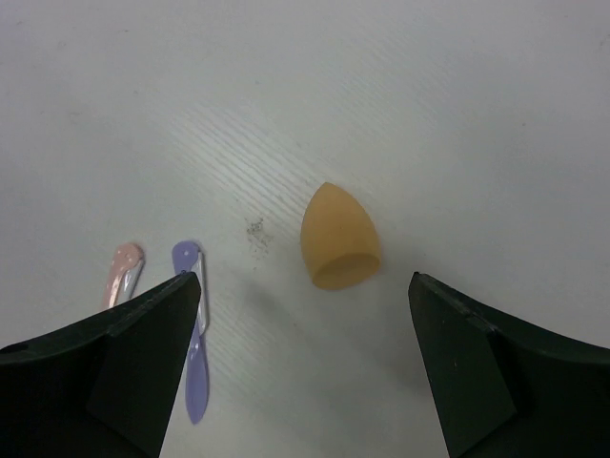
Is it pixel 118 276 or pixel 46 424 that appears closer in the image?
pixel 46 424

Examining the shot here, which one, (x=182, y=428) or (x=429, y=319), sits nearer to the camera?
(x=429, y=319)

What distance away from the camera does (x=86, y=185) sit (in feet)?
0.723

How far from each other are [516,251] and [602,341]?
0.069 metres

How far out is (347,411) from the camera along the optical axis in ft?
0.699

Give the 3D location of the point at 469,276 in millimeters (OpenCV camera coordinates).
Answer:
(95, 28, 212)

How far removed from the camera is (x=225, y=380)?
216mm

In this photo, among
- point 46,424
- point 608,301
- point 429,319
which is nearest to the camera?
point 46,424

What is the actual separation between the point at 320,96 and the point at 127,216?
132 mm

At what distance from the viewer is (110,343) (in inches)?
3.27

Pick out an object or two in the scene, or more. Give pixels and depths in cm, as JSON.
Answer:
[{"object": "tan sponge", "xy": [338, 239], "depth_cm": 17.9}]

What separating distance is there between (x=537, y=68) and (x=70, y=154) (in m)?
0.276

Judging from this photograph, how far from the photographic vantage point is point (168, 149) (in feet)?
0.717

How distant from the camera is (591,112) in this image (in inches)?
8.28

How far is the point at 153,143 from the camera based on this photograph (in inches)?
8.62

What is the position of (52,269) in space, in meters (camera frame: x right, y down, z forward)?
(-0.148, 0.025, 0.221)

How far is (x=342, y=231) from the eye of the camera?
0.180 meters

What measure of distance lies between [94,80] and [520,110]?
0.817ft
